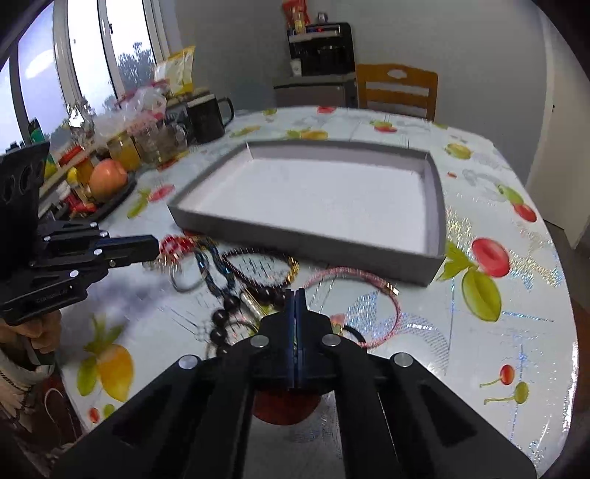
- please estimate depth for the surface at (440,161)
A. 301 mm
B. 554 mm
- A.
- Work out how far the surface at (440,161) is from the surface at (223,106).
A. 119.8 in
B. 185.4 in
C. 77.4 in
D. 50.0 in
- D.
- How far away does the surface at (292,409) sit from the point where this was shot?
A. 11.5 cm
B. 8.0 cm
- A.
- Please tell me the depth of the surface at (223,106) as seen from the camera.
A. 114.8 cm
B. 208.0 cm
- A.
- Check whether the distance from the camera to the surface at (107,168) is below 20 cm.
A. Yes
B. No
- B.
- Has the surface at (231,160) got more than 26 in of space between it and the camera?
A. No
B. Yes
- A.
